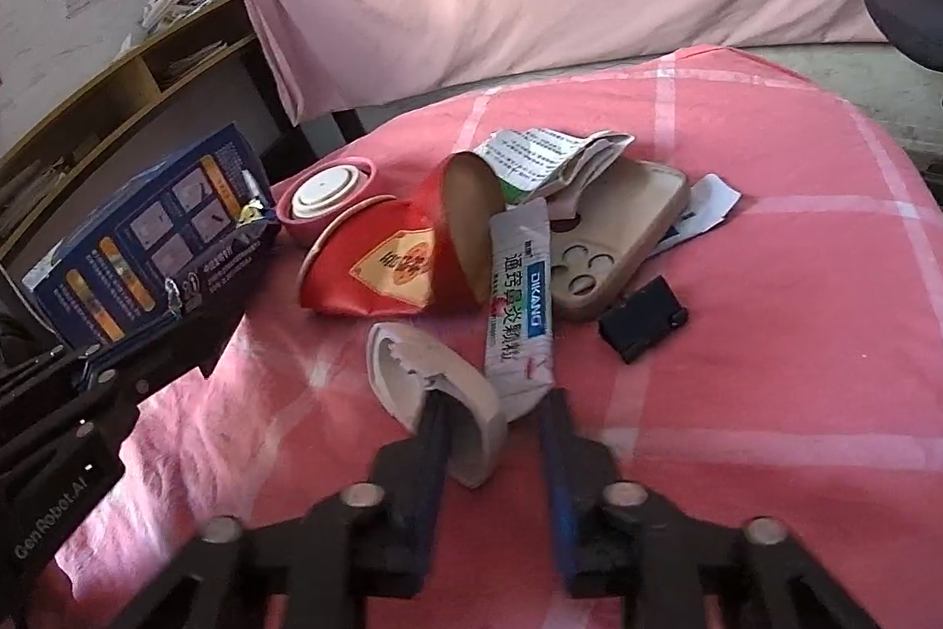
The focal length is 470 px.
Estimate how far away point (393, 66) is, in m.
1.149
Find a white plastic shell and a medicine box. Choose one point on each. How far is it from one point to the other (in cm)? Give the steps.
White plastic shell: at (462, 387), depth: about 11.0 cm
Medicine box: at (518, 301), depth: about 14.5 cm
Offset in the image plane: about 2.5 cm
Depth offset = 14.5 - 11.0 = 3.5 cm
Distance = sqrt(offset in the image plane^2 + depth offset^2) = sqrt(2.5^2 + 3.5^2) = 4.3 cm
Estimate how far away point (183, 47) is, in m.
0.899
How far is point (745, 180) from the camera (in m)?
0.162
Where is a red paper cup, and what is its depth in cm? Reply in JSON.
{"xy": [386, 267], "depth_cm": 17.0}
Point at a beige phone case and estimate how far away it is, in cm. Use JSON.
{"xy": [613, 240], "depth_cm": 15.7}
